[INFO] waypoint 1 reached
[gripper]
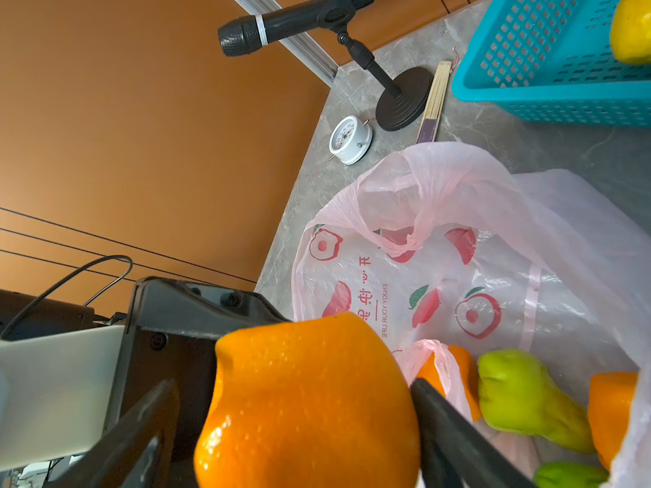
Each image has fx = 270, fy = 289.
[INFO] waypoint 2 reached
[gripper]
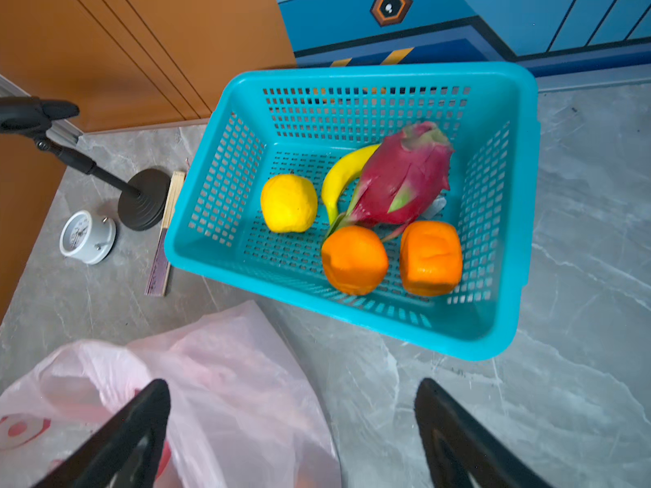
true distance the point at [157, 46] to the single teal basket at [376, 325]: 49.3 centimetres
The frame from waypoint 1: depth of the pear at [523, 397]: 25.6 centimetres
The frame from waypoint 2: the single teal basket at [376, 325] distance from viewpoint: 23.8 centimetres
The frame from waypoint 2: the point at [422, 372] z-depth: 31.7 centimetres
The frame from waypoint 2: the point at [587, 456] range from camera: 27.7 centimetres
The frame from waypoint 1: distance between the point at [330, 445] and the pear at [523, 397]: 25.8 centimetres
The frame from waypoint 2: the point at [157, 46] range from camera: 39.3 centimetres
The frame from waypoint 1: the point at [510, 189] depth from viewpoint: 20.0 centimetres
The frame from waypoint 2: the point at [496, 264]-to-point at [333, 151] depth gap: 17.3 centimetres
